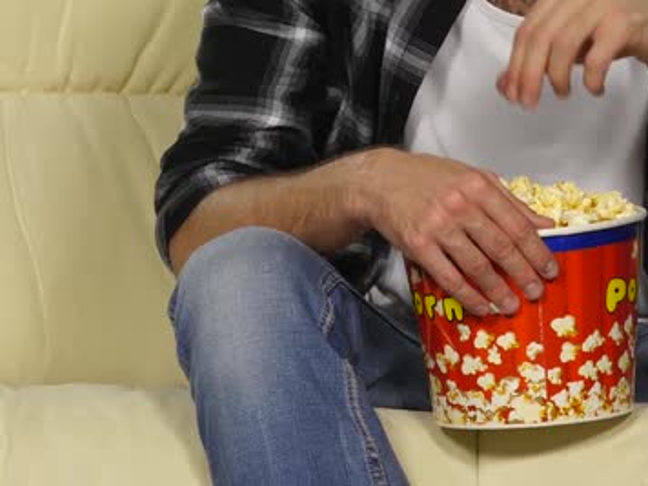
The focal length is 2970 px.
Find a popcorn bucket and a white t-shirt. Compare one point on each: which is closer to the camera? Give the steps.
Popcorn bucket: at (541, 339), depth ≈ 225.7 cm
White t-shirt: at (519, 131), depth ≈ 266.2 cm
Compare the depths: 225.7 < 266.2
Closer to the camera: popcorn bucket
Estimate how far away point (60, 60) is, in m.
3.007
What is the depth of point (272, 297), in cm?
229.1
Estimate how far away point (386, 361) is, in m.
2.517
